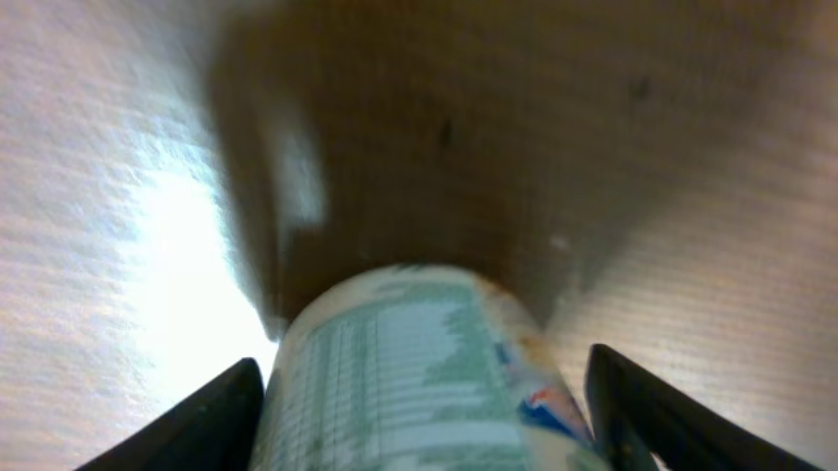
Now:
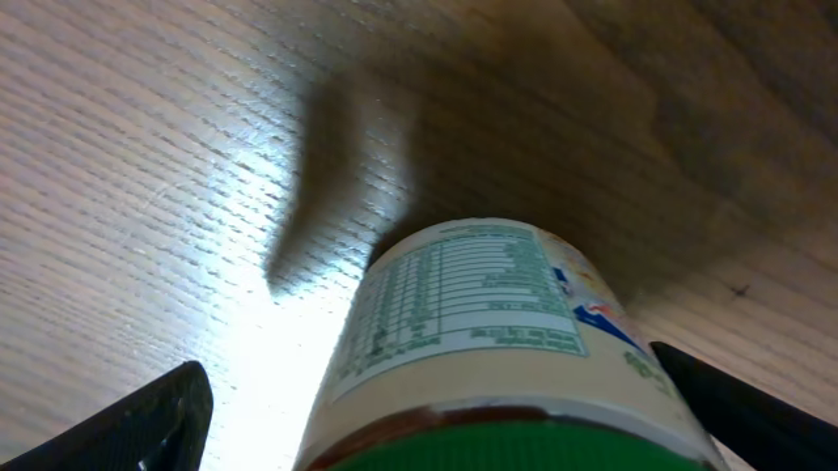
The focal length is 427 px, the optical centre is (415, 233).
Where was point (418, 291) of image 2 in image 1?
moved
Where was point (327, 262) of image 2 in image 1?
[92, 167]
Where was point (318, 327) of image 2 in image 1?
[128, 262]
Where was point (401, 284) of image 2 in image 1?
moved
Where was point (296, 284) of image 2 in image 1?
[66, 209]
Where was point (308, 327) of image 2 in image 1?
[114, 266]
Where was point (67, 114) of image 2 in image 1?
out of view
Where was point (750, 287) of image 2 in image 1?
[654, 76]
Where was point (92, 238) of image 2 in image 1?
out of view
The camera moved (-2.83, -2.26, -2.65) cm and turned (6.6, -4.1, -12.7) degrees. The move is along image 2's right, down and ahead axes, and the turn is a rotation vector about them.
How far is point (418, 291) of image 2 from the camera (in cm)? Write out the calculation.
In image 1: it moved, so can't triangulate
Estimated depth ≈ 7.2 cm
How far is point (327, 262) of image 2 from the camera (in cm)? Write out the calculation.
In image 1: (92, 167)
Lens distortion: small
Without the rotation = (92, 167) rotated by (-6.6, 4.1, 12.7) degrees = (158, 157)
Disparity in x = 158 - 327 = -169 px
Pixels from centre = 158 - 415 = -257 px
Depth = (focal length · move right - pixels from centre · move ahead) / disparity = (427 · (-2.83) - (-257) · (-2.65)) / (-169) = (-1208.41 - 681.05) / (-169) = -1889.46 / (-169) = 11.2 cm
